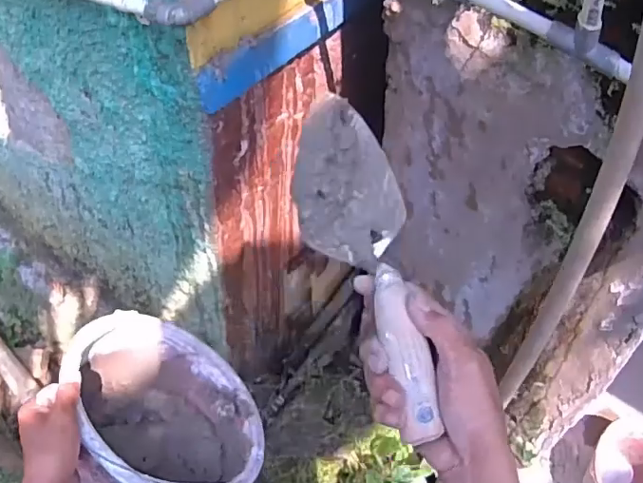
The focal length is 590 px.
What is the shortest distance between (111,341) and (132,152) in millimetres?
358

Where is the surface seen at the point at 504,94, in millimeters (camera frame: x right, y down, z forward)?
(255, -183, 747)

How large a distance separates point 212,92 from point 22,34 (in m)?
0.437

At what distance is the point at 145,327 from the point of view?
0.692 metres

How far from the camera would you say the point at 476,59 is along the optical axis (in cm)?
73.6

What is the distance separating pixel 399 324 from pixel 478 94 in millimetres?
478

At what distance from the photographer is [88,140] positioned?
964 mm

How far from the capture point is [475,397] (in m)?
0.372

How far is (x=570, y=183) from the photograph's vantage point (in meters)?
0.799

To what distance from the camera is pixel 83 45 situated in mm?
779

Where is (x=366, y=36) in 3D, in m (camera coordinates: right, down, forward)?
(0.092, -0.350, 0.990)

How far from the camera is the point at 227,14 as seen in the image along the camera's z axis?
688 millimetres

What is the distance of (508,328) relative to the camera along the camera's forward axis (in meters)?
1.049

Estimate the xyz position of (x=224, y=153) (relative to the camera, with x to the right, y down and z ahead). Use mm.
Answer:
(-136, -124, 808)

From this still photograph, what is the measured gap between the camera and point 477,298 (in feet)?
3.458
